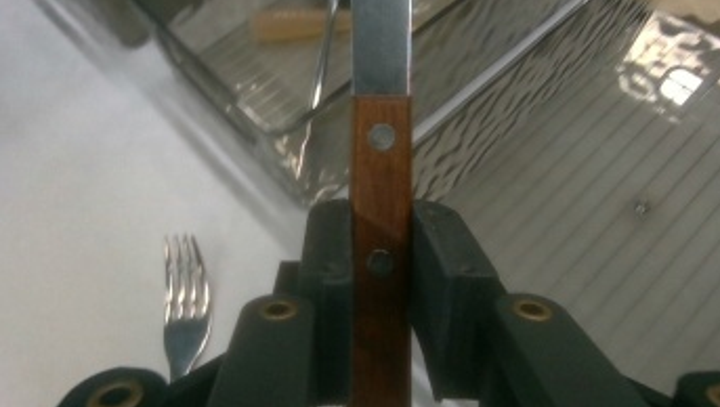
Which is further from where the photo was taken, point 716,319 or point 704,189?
point 704,189

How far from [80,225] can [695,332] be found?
1.056ft

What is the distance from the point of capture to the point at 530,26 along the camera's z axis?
0.29 meters

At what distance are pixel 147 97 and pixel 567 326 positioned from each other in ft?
0.99

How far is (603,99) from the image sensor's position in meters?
0.27

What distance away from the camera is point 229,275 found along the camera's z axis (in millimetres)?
239

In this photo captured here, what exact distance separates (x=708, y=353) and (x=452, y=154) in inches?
5.69

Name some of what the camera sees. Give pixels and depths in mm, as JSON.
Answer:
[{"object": "handle", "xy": [378, 269], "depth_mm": 86}]

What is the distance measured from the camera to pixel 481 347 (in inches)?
2.82

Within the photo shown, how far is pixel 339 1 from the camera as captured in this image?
0.996 feet

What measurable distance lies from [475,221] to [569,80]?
108mm

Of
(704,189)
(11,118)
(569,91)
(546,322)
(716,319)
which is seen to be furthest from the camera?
(11,118)

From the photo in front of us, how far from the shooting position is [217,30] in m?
0.31

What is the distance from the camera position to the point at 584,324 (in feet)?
0.71

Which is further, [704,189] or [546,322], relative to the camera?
[704,189]

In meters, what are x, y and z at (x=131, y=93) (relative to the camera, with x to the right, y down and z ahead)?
(-0.154, -0.074, 0.300)

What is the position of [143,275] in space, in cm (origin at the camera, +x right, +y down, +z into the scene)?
(-11.7, 3.9, 24.2)

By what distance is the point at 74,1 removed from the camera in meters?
0.34
